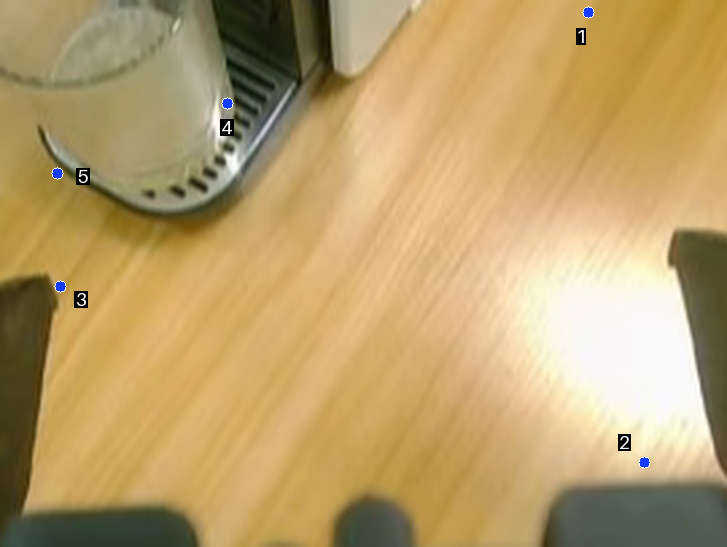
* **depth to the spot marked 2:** 11.7 in
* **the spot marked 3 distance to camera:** 12.2 in
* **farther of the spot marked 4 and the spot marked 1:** The spot marked 1
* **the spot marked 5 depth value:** 12.7 in
